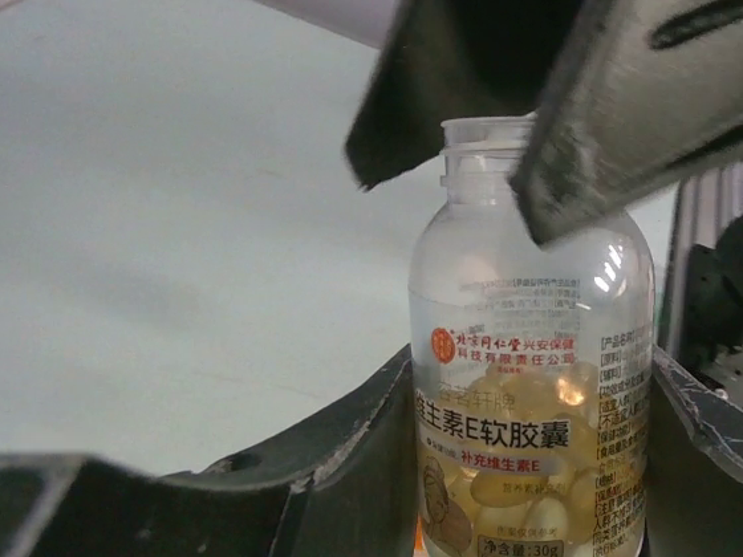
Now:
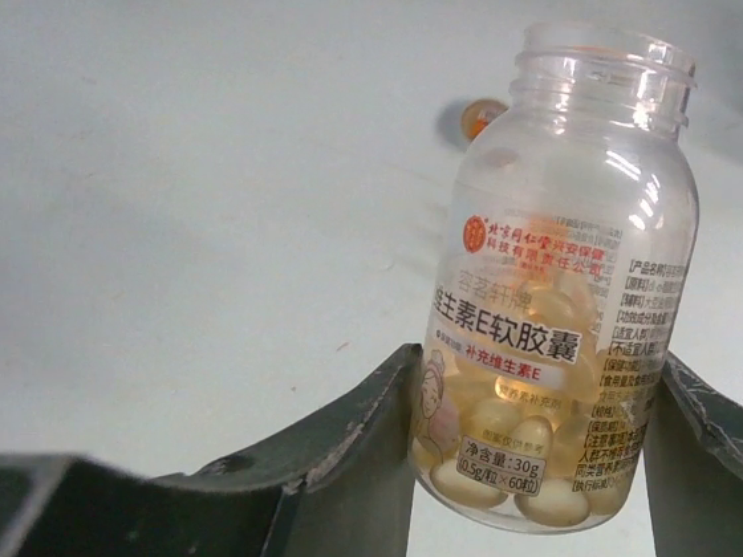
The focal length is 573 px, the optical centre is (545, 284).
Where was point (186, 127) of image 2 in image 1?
[78, 370]
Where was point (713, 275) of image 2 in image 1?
hidden
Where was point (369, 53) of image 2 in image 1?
[260, 288]
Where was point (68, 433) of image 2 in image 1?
out of view
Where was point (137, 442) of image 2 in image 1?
out of view
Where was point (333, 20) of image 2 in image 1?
[227, 262]
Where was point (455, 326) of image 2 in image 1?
moved
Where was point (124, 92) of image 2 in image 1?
[13, 343]
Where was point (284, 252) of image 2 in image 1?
hidden
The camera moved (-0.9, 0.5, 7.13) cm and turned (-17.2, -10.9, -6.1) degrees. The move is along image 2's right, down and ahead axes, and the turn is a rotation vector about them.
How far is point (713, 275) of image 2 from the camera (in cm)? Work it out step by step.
In image 1: hidden, so can't triangulate
Depth by eye ≈ 38.7 cm
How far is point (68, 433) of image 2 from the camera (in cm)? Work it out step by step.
In image 1: out of view, so can't triangulate
Depth by eye ≈ 29.3 cm
